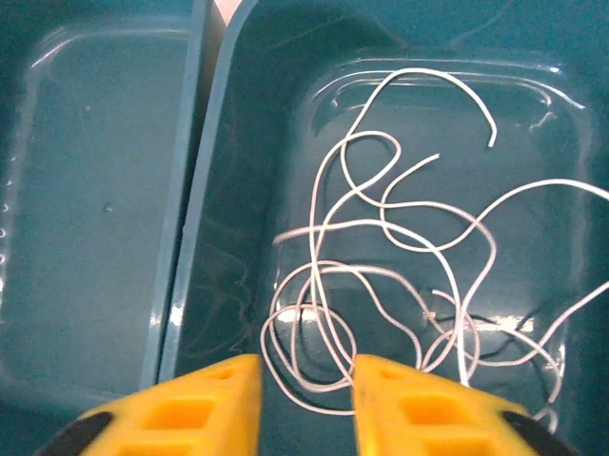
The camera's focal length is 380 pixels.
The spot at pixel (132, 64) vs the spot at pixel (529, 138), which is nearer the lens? The spot at pixel (529, 138)
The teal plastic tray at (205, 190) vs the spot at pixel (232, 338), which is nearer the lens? The teal plastic tray at (205, 190)
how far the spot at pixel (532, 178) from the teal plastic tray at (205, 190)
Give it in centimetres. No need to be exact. About 14 centimeters
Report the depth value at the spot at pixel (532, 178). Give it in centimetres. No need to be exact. About 16 centimeters
